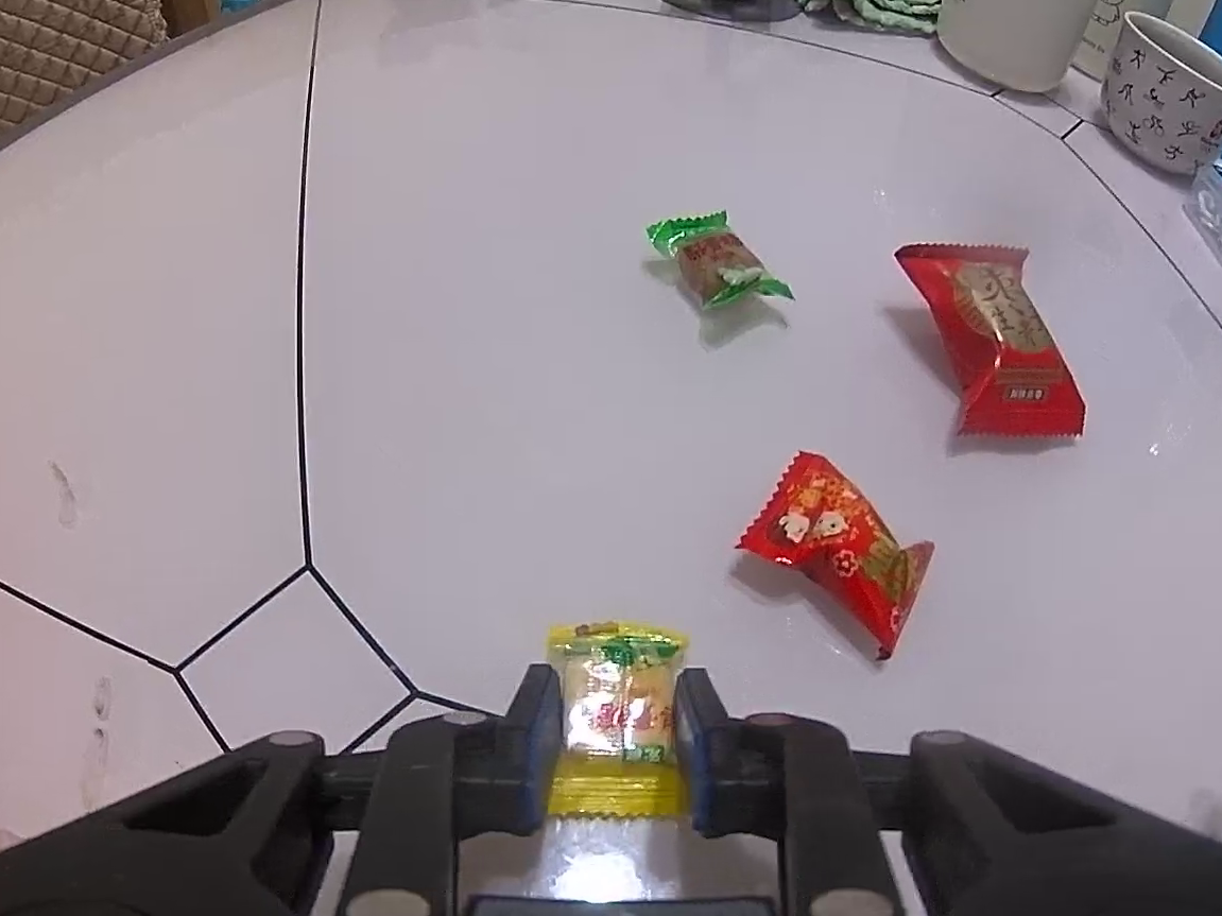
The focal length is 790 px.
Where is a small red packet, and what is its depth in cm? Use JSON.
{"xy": [839, 553], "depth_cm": 17.9}
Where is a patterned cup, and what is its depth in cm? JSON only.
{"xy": [1173, 91], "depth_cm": 29.2}
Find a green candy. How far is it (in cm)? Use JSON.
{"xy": [719, 261], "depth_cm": 23.6}
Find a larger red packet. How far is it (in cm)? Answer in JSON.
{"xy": [998, 335], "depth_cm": 20.9}
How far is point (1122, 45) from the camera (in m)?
0.311
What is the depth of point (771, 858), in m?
0.159
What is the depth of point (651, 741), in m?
0.151
